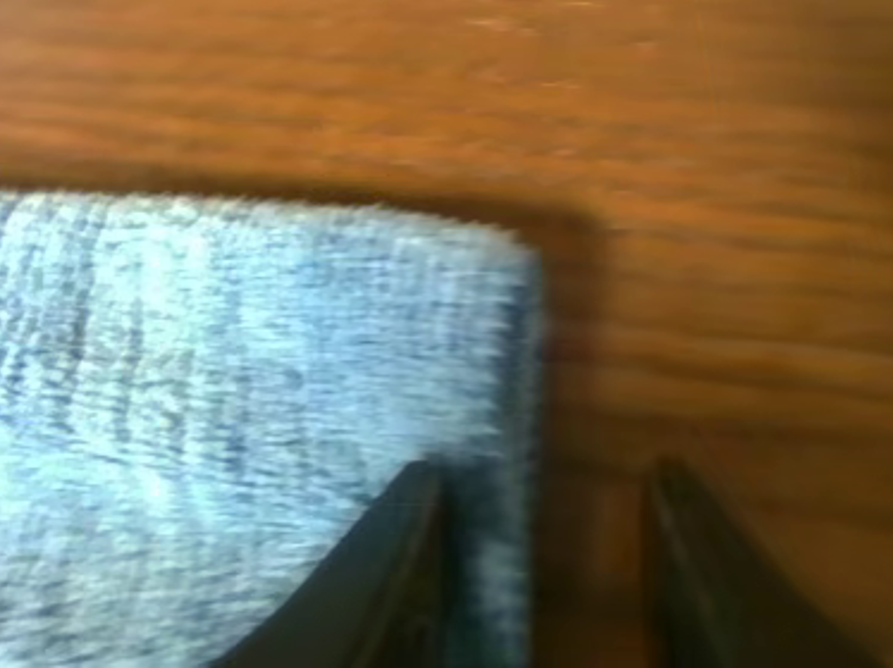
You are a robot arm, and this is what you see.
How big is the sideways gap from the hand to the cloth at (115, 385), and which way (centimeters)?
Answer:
Estimate: 5.8cm left.
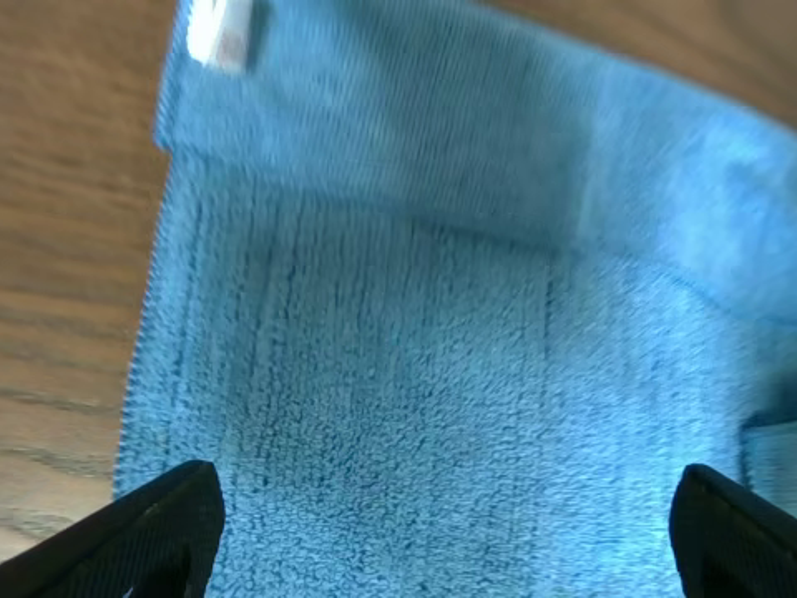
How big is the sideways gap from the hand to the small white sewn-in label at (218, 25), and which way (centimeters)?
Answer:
Estimate: 7.0cm left.
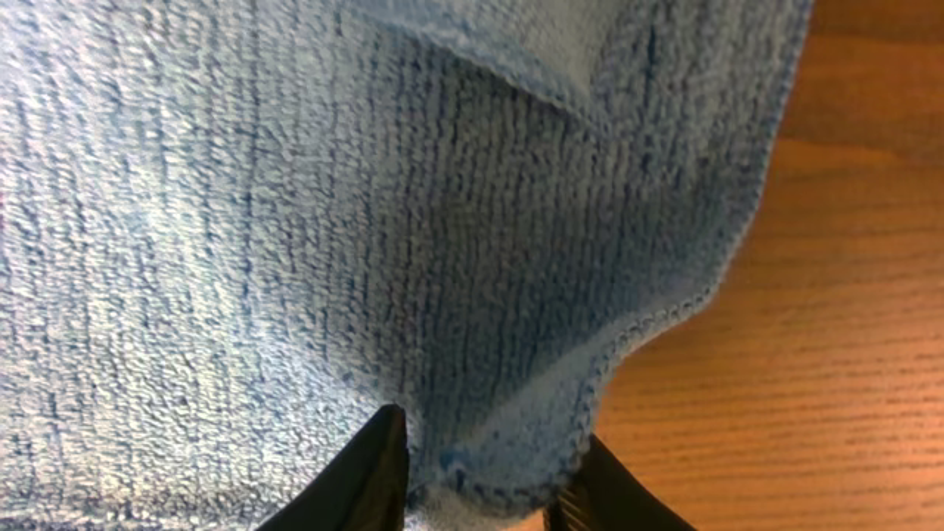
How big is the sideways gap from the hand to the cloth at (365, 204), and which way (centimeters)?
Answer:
Estimate: 2.1cm left.
